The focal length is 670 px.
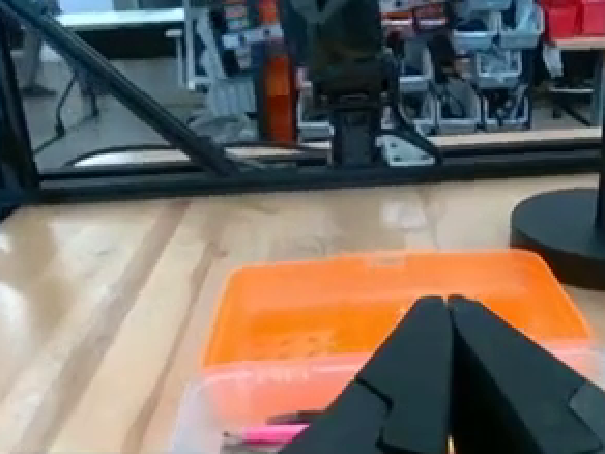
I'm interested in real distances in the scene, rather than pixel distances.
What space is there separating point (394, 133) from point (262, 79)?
1.766 meters

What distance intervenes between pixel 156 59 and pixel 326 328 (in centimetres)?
354.8

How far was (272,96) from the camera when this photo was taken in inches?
95.78

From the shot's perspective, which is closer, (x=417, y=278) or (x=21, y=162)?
(x=417, y=278)

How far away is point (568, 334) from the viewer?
14.74 inches

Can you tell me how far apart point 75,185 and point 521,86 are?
162.1cm

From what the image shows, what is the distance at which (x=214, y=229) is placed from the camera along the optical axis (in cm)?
61.5

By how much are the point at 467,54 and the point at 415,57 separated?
16.1cm

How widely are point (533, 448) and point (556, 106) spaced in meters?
3.009

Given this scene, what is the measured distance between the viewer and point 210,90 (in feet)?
8.497

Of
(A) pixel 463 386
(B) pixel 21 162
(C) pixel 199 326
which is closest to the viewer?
(A) pixel 463 386

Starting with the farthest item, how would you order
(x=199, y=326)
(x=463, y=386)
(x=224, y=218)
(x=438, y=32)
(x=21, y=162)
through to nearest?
(x=438, y=32)
(x=21, y=162)
(x=224, y=218)
(x=199, y=326)
(x=463, y=386)

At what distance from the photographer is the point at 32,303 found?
1.691 feet

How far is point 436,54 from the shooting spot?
204.7 centimetres

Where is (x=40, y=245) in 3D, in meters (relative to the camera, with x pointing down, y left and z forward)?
(0.016, 0.225, 0.617)

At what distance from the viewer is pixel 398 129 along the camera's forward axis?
2.318 ft

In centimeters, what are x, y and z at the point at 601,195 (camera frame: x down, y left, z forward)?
(-2.3, -22.5, 48.5)

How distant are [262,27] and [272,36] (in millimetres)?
11

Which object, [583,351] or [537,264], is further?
[537,264]

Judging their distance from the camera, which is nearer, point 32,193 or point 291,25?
point 291,25

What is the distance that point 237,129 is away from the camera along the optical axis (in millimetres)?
2538

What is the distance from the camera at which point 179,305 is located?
48.9cm

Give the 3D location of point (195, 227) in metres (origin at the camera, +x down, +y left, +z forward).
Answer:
(0.000, 0.094, 0.624)
